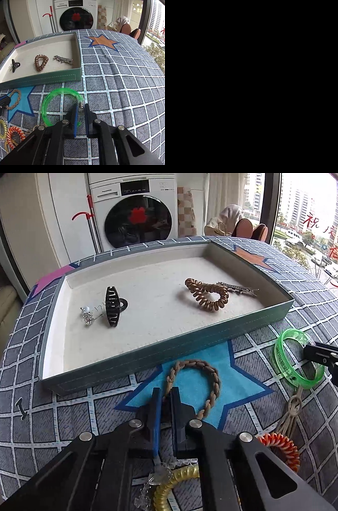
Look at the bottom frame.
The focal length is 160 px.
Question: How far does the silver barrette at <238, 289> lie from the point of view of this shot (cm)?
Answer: 20.6 cm

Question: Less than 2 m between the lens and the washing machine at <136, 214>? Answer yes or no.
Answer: Yes

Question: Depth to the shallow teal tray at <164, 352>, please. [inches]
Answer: 5.1 in

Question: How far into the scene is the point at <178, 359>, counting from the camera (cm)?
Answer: 14.7 cm

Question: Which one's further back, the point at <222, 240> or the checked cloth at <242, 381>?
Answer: The point at <222, 240>

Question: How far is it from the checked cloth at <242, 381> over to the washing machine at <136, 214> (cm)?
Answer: 120.1 cm

